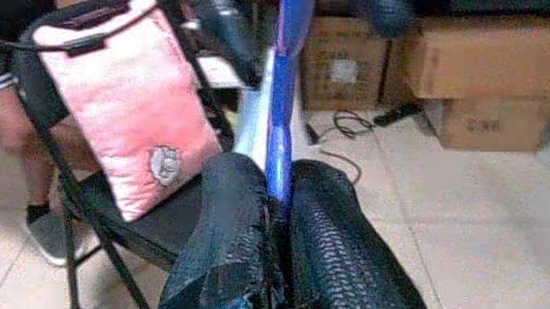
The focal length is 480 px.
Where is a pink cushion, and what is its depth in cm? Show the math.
Pixel: (130, 91)
Edges: (80, 127), (192, 69)
Size in pixels = √((192 - 80)² + (127 - 69)²) = 126 px
Actual size ≈ 23.6 cm
Distance from the camera = focal length · actual size / size in pixels = 480 · 23.6 / 126 = 89.9 cm
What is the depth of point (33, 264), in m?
1.250
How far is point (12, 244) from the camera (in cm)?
131.6
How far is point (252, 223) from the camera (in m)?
0.071
